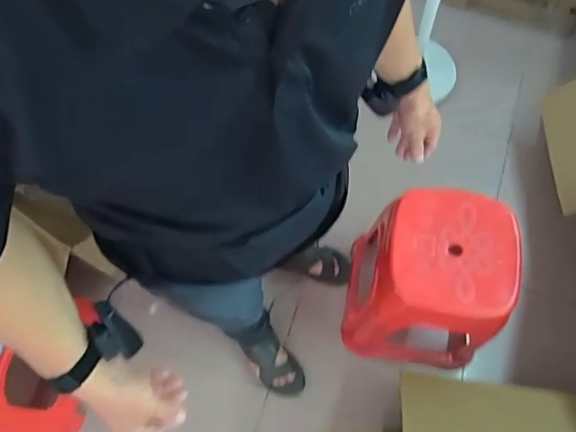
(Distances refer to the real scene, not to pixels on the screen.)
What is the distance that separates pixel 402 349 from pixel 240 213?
96.3cm

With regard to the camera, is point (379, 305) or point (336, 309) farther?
point (336, 309)

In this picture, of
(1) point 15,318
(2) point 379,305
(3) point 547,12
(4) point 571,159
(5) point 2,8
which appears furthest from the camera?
(3) point 547,12

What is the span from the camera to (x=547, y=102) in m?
1.439

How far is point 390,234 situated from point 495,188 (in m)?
0.655

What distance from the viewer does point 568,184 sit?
128.3 cm

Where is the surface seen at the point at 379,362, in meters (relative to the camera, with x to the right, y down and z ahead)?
(0.254, 0.399, 1.289)

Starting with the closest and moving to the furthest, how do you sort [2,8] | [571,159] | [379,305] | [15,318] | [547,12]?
[2,8]
[15,318]
[379,305]
[571,159]
[547,12]

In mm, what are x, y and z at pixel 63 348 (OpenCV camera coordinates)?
(-225, 134, 494)

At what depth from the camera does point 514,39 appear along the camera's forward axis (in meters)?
1.626

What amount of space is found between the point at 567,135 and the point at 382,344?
31.49 inches

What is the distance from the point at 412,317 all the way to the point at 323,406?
1.469 feet

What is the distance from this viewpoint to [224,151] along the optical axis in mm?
361

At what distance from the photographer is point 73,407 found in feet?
3.994

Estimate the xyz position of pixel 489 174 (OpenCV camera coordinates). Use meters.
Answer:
(0.647, -0.130, 1.495)

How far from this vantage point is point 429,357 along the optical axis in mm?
1232

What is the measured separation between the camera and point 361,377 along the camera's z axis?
1.287 metres

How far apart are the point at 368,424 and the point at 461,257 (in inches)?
21.54

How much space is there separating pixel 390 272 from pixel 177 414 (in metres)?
0.525

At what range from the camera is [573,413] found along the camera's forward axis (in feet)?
3.458

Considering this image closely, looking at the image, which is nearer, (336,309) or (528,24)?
(336,309)

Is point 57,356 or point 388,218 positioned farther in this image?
point 388,218

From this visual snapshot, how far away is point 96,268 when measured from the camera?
1.091 meters
